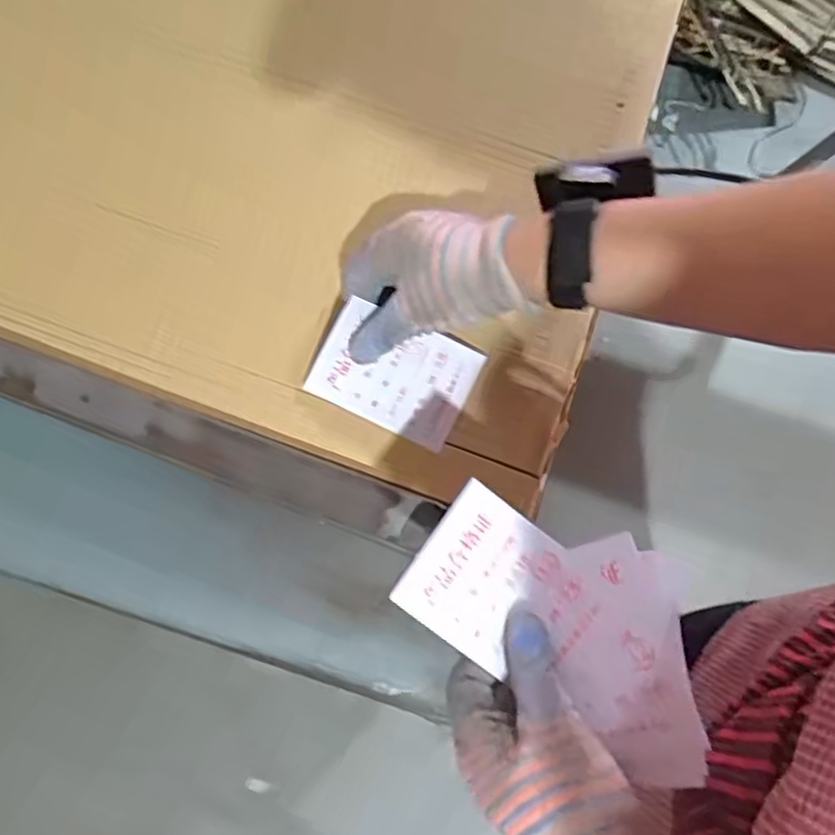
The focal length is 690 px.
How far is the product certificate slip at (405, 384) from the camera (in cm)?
47.5
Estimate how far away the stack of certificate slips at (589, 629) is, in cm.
35.9
